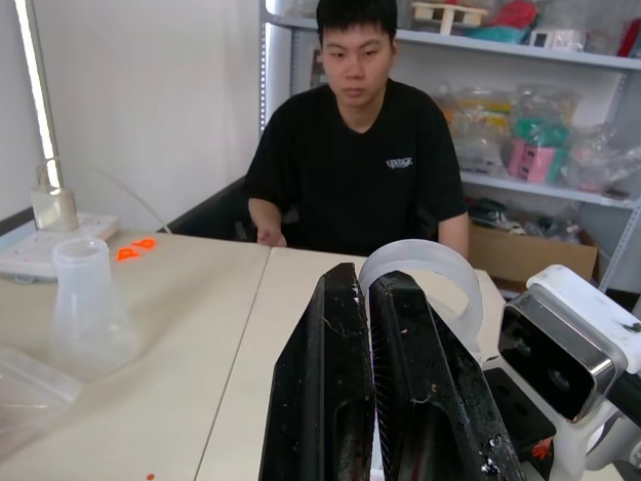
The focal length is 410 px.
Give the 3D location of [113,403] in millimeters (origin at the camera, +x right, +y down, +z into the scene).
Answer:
(-198, 156, 383)

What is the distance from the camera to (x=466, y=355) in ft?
0.229

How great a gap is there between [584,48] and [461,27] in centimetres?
45.3

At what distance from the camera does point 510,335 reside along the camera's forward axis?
16.9 centimetres

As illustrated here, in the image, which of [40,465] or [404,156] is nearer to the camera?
[40,465]

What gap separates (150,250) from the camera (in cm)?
65.9

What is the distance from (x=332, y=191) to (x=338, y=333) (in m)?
0.953

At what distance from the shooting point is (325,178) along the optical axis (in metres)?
1.000

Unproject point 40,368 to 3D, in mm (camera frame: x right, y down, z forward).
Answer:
(-252, 116, 361)

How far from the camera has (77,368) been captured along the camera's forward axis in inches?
15.82

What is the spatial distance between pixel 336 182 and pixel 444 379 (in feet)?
3.117

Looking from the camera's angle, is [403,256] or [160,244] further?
[160,244]

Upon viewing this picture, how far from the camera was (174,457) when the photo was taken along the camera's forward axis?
1.121 feet

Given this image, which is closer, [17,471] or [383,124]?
[17,471]

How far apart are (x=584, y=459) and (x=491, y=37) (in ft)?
5.148

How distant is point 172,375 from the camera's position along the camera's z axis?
42.5 centimetres

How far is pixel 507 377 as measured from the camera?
0.171 metres
